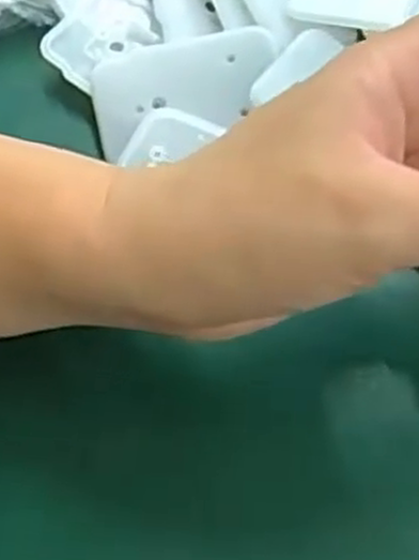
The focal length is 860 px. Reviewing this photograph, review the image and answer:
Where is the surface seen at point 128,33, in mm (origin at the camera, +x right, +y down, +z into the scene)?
(-30, -92, 311)

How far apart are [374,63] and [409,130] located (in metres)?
0.02

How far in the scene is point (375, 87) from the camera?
0.19m

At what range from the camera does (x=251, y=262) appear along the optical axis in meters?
0.19

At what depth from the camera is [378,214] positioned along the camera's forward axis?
186 millimetres

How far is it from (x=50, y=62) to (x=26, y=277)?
0.12 m

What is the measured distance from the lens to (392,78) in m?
0.20

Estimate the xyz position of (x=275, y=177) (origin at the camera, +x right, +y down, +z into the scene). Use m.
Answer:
(0.014, -0.023, 0.187)

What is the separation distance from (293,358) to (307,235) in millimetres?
98

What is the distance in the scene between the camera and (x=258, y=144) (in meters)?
0.19

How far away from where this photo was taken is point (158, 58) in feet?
0.98

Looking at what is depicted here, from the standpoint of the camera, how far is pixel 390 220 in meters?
0.19

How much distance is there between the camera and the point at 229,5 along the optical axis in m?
0.31

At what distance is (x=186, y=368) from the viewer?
0.914 ft

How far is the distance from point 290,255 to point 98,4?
17.0 centimetres

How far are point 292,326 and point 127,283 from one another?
89 millimetres

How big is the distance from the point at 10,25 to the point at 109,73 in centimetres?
5.0

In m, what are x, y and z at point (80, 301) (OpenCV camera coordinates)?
(-0.033, 0.005, 0.217)
